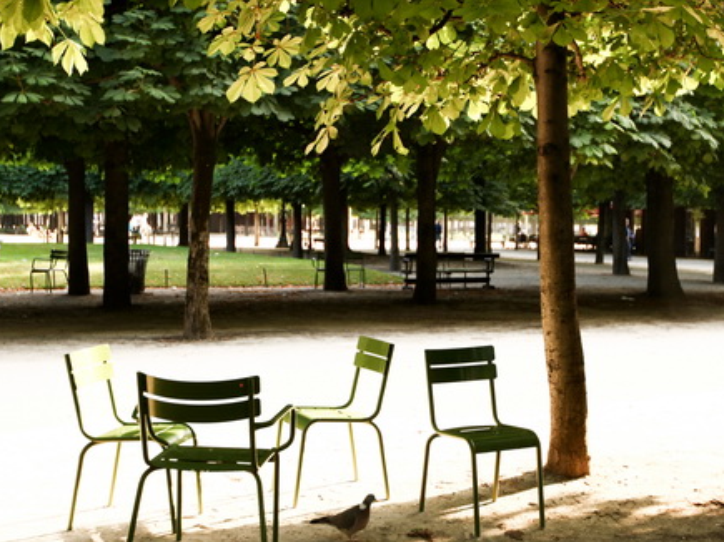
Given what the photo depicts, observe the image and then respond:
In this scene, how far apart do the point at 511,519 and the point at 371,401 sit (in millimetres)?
3874

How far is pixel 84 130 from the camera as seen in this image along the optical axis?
15830 mm

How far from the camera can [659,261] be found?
2219 centimetres

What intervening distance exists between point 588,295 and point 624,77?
1752cm

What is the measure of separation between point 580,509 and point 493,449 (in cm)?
86

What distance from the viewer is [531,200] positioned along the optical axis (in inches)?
1711

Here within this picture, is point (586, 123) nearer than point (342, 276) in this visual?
Yes

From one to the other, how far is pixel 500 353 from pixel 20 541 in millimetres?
8549

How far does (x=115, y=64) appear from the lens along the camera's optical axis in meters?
13.8

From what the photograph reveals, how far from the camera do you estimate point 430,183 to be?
21.1 metres

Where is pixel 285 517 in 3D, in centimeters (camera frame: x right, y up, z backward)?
(-45, -146, -580)

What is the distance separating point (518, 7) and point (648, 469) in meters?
3.45

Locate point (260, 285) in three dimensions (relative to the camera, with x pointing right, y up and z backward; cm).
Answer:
(-279, -39, -2733)

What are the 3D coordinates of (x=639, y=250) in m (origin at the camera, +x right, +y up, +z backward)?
(15.23, 1.14, -53.23)

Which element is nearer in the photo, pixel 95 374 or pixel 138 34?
pixel 95 374

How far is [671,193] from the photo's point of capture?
865 inches

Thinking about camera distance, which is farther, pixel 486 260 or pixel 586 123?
pixel 486 260

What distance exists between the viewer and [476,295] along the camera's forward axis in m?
23.9

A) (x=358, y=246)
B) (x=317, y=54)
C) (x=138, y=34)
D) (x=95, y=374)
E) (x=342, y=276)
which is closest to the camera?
(x=95, y=374)

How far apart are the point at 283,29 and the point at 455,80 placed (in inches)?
326

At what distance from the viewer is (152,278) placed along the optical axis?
1162 inches

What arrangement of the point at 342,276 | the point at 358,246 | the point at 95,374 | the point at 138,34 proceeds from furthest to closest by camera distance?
1. the point at 358,246
2. the point at 342,276
3. the point at 138,34
4. the point at 95,374

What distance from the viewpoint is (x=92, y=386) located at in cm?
996
